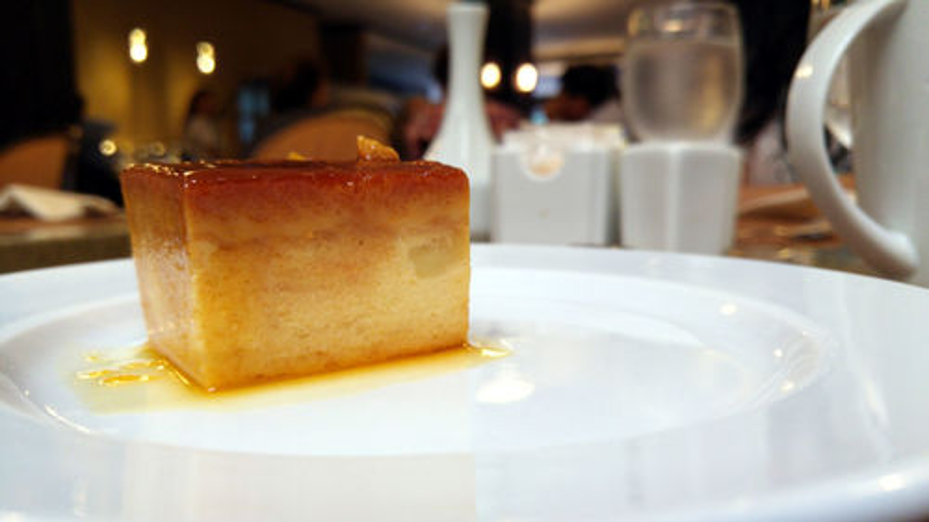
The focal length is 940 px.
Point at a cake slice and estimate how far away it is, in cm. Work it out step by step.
Position in the image: (300, 262)
Edge pixels: (136, 266), (467, 259)
Size in the image = √((467 − 136)² + (266 − 259)²) = 331 px
Real size ≈ 7.2 cm
Distance from the camera = focal length × real size / size in the image = 940 × 7.2 / 331 = 20.4 cm
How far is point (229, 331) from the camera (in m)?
0.20
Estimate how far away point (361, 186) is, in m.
0.21
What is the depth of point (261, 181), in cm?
19.6
